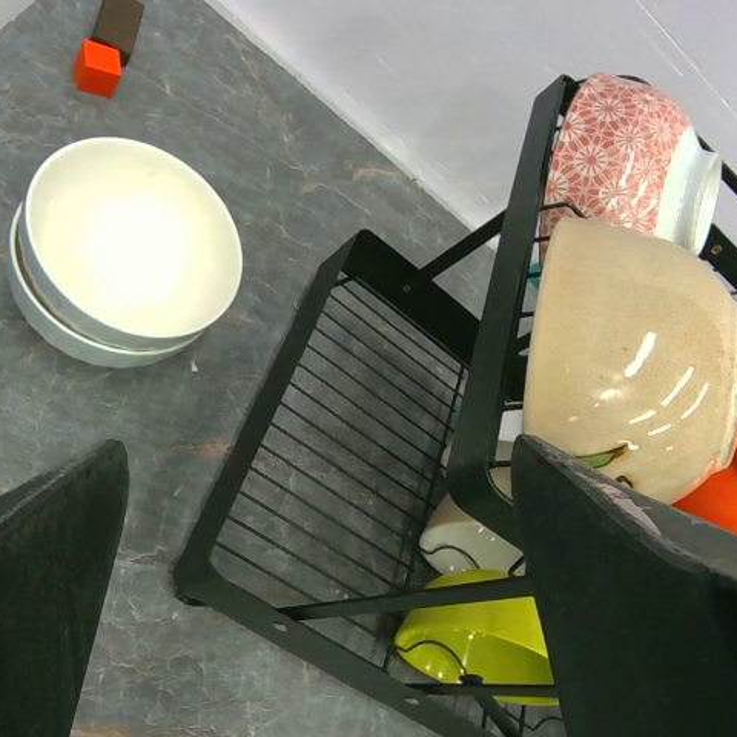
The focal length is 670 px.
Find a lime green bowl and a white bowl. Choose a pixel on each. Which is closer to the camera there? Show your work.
Lime green bowl: at (479, 637), depth ≈ 40.4 cm
White bowl: at (131, 252), depth ≈ 34.4 cm
Comparison: 34.4 < 40.4
Closer to the camera: white bowl
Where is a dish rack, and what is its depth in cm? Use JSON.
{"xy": [393, 380], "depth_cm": 54.8}
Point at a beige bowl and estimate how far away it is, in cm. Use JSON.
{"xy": [637, 360], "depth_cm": 21.3}
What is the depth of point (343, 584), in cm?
44.7
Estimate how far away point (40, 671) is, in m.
0.102
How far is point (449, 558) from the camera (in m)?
0.444
